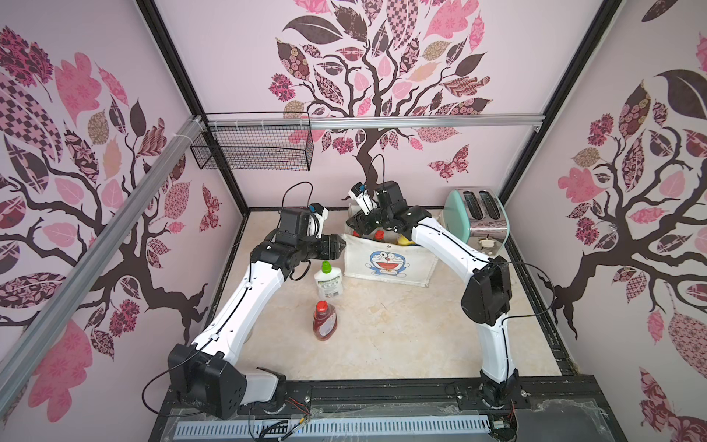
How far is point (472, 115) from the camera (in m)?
0.957
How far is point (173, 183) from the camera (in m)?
0.806
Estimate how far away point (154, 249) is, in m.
0.735
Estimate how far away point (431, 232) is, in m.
0.617
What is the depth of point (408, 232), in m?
0.647
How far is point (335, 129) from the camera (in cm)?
99.8
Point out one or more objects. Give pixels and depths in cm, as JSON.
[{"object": "black wire basket", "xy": [284, 137], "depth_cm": 95.9}, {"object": "black corner frame post", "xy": [199, 111], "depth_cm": 88.9}, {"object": "dark red soap bottle", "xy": [324, 321], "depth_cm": 77.4}]
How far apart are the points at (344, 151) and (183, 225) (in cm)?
62.5
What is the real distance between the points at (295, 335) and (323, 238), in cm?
39.5
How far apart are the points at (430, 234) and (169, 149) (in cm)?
76.9
